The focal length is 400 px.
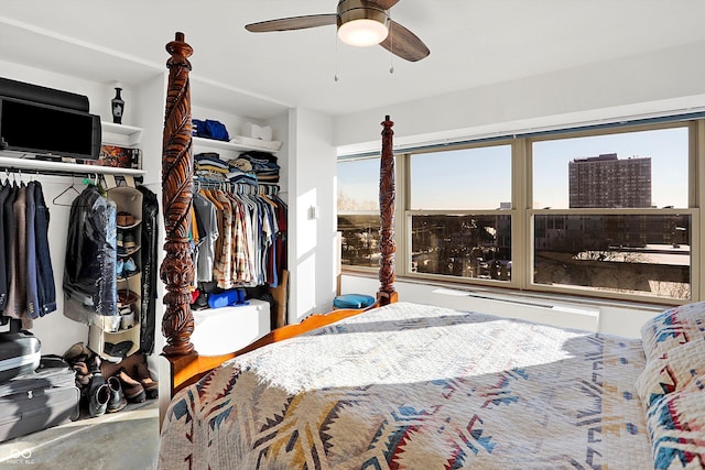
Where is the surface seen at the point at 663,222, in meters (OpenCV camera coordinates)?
(2.34, -0.09, 3.02)

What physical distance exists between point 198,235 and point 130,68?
4.06ft

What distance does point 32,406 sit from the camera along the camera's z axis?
2.31 metres

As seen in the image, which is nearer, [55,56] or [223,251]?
[55,56]

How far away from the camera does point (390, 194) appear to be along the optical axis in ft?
8.55

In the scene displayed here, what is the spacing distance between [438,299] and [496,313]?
0.52 meters

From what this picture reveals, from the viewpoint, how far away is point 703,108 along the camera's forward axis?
2.72 m

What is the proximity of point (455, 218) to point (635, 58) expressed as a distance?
1.89m

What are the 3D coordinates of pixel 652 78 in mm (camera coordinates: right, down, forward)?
(1916, -999, 2568)

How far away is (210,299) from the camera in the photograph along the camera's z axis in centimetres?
335

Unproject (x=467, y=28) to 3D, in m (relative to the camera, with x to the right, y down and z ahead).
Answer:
(0.64, -1.16, 2.25)

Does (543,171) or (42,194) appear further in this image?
(543,171)

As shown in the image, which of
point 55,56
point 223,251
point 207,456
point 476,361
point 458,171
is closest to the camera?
point 207,456

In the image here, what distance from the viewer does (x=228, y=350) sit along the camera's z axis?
3.34 m

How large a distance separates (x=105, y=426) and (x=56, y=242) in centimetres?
135

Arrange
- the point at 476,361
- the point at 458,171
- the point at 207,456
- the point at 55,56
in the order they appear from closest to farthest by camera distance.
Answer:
the point at 207,456 → the point at 476,361 → the point at 55,56 → the point at 458,171

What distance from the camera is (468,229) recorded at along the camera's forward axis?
3.95 m

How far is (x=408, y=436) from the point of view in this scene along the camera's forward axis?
0.96 m

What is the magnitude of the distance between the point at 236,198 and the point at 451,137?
2.01 meters

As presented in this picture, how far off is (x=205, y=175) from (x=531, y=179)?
284 centimetres

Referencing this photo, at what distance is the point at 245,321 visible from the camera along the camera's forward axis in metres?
3.46

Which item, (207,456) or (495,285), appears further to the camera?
(495,285)

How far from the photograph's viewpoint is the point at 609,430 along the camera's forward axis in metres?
0.97
